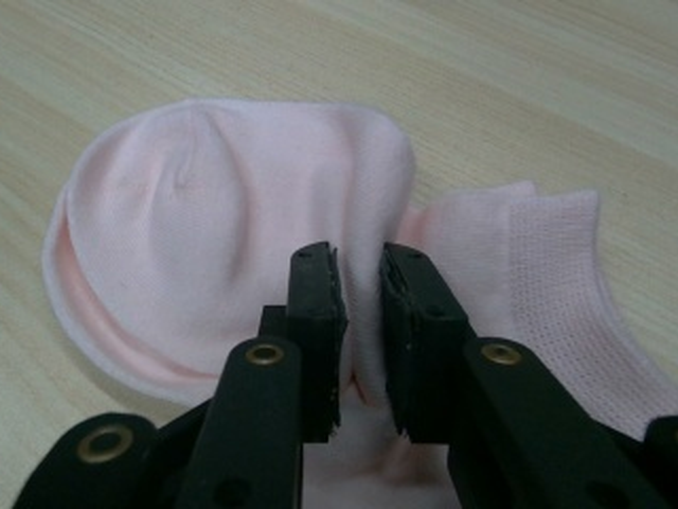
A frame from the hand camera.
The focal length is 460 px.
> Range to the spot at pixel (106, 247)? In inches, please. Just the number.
4.2
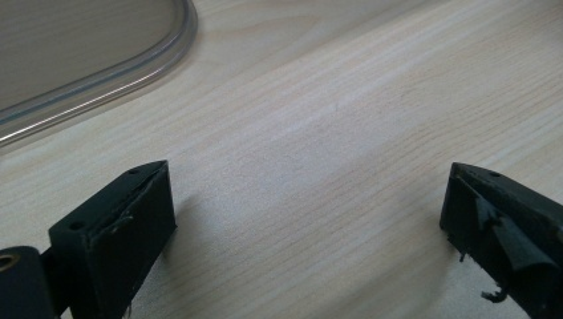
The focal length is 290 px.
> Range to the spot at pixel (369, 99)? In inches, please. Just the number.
4.8
